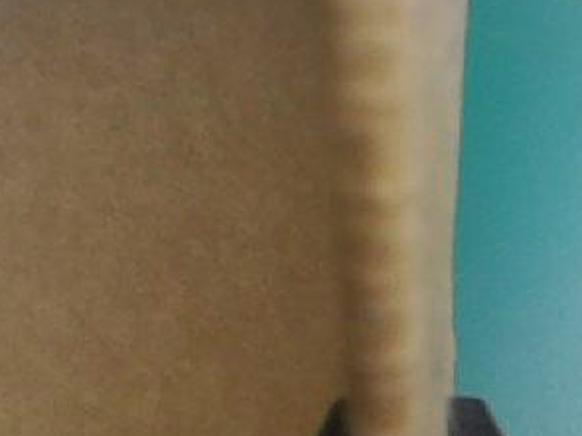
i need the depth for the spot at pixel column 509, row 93 566 millimeters.
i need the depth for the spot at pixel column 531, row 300 495 millimeters.
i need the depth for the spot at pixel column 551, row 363 475 millimeters.
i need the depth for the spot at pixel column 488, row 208 531 millimeters.
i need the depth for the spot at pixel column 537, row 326 487 millimeters.
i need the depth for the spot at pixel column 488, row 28 595 millimeters.
